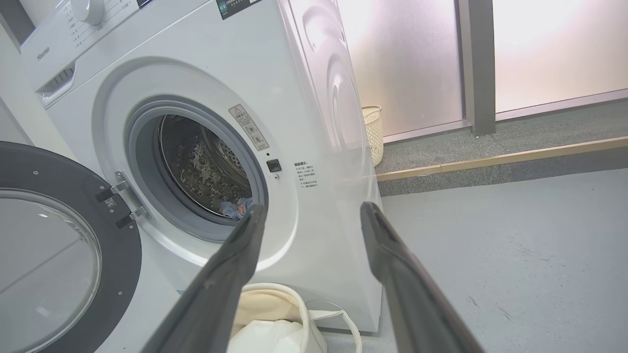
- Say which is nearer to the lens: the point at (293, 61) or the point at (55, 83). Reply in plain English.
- Between the point at (55, 83) and the point at (293, 61), the nearer to the camera turns out to be the point at (293, 61).
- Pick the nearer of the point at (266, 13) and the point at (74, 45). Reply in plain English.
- Of the point at (266, 13) and the point at (74, 45), the one in front from the camera's view is the point at (266, 13).
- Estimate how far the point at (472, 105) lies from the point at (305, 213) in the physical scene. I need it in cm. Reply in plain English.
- From the point at (305, 213) to the point at (472, 105) it is 101.9 cm.
